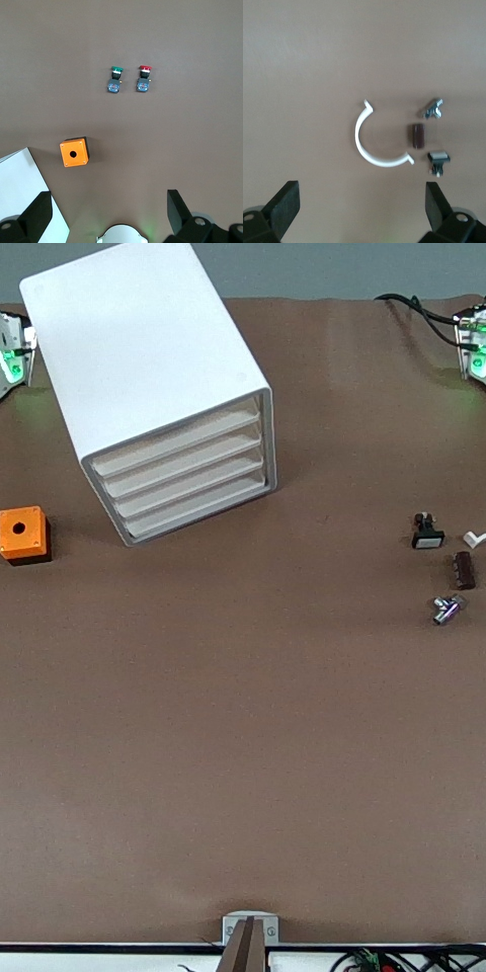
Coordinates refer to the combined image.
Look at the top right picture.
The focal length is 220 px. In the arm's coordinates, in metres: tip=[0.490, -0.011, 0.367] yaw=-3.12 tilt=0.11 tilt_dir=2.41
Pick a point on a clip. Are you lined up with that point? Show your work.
Clip: pixel (366, 153)
Going straight down, the gripper lands at: (359, 112)
Error right in the picture ≈ 0.014 m
Error up in the picture ≈ -0.101 m
Picture right, in the arm's axes = (cos(yaw), sin(yaw)) = (cos(-3.12), sin(-3.12)) = (-1.000, -0.022)
Picture up, in the arm's axes = (-sin(yaw), cos(yaw)) = (0.022, -1.000)
Move = error right × picture right + error up × picture up = 0.014 × (-1.000, -0.022) + (-0.101) × (0.022, -1.000) = (-0.016, 0.101) m
New position = tip + move = (0.490, -0.011) + (-0.016, 0.101) = (0.474, 0.090) m
Distance to move = √((-0.016)² + 0.101²) = 0.102 m
Lined up (within 0.02 m)? 0.102 ≥ 0.02, so no
